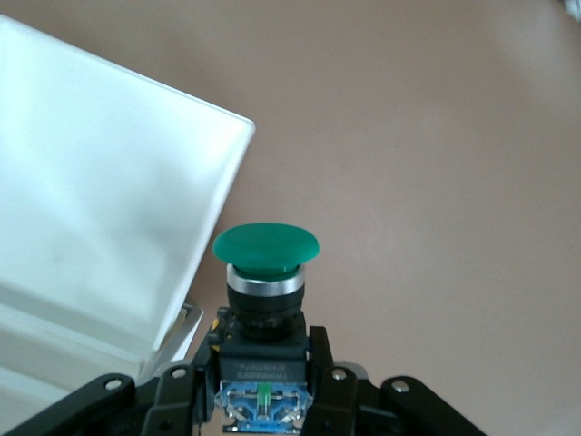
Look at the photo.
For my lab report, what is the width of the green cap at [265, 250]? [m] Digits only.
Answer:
0.038
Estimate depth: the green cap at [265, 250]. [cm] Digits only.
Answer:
12.2
